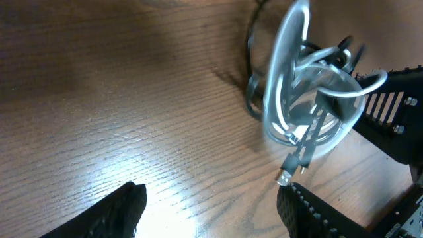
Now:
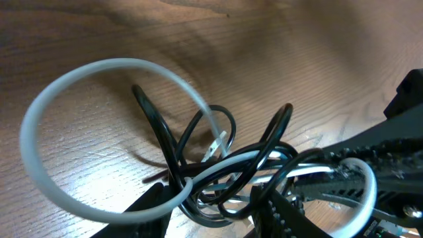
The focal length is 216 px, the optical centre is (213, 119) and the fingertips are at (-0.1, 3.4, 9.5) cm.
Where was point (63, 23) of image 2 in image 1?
[93, 2]
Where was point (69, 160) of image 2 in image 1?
[95, 141]
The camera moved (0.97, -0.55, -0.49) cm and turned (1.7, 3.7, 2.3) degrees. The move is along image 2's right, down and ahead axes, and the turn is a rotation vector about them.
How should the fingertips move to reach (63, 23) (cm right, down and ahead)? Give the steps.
Match in image 1: (93, 2)
Lens distortion: small
Without the rotation = (93, 2) rotated by (-1.7, -3.7, -2.3) degrees = (71, 11)
Parallax in y = 11 - 23 = -12 px
Pixels from centre = 11 - 119 = -108 px
Depth = (focal length * move down - pixels from centre * move ahead) / parallax = (216 * (-0.55) - (-108) * (-0.49)) / (-12) = (-118.8 - 52.92) / (-12) = -171.72 / (-12) = 14.3 cm
Right of the camera ≈ -10.1 cm
Down from the camera ≈ -6.5 cm
Offset = (right, down, depth) - fingertips = (-10.1, -6.5, 14.3) - (-0.1, 3.4, 9.5) = (-10.0, -9.9, 4.8) cm
Is that point where the fingertips would close? no
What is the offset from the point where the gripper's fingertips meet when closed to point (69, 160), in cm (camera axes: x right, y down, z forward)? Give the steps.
Match in image 1: (95, 141)
Lens distortion: small
Without the rotation = (95, 141) rotated by (-1.7, -3.7, -2.3) degrees = (77, 154)
Parallax in x = 77 - 69 = 8 px, too small to triangulate
Depth ≈ 15.0 cm
Right of the camera ≈ -10.2 cm
Down from the camera ≈ 2.9 cm
Offset = (right, down, depth) - fingertips = (-10.2, 2.9, 15.0) - (-0.1, 3.4, 9.5) = (-10.1, -0.5, 5.5) cm
Is that point where the fingertips would close? no
